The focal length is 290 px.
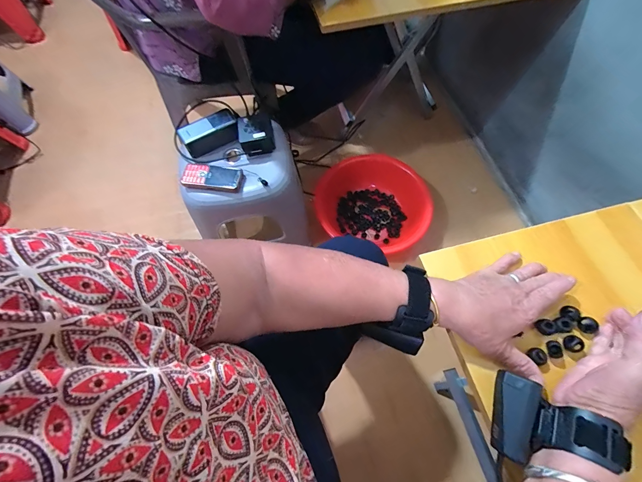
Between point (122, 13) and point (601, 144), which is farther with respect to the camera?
point (601, 144)

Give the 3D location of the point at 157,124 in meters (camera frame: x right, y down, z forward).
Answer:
(-0.600, -0.426, 1.082)

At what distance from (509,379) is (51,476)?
1.048ft

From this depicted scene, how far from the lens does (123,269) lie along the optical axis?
15.6cm

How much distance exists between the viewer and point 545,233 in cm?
36.8

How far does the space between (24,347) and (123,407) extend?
42 mm

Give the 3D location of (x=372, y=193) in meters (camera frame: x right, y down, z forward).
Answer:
(0.165, -0.151, 0.946)

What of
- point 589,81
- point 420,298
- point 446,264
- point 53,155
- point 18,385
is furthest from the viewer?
point 53,155

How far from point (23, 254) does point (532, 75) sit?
3.449 feet

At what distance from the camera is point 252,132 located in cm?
65.0

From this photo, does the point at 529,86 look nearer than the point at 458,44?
Yes

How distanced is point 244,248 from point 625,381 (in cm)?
32.1

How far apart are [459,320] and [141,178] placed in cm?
123.2

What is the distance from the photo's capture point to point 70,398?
0.11 meters

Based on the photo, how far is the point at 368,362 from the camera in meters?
0.71

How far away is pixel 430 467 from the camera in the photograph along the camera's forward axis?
0.64m

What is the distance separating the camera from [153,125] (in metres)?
1.08

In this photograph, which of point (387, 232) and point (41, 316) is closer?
point (41, 316)

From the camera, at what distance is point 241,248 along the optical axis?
258 millimetres

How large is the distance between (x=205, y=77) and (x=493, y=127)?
891mm

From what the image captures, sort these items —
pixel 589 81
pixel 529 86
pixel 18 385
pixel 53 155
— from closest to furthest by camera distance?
1. pixel 18 385
2. pixel 589 81
3. pixel 529 86
4. pixel 53 155

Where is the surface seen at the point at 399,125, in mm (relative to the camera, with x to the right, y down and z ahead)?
(342, -508, 1293)

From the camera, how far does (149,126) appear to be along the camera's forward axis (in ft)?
3.50
